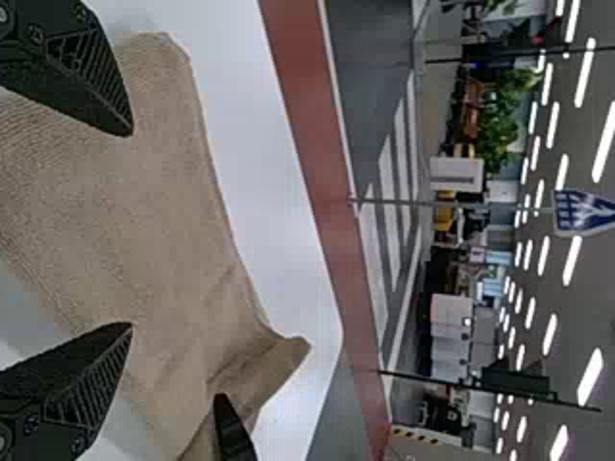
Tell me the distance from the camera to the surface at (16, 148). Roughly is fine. Around 20 cm
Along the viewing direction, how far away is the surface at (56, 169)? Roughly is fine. Around 22 cm
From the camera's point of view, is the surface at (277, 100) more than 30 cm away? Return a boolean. True
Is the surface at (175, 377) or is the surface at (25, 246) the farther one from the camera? The surface at (175, 377)
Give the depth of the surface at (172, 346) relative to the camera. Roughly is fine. Around 33 cm
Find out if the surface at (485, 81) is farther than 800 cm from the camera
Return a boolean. False
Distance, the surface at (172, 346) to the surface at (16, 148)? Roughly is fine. Around 19 cm
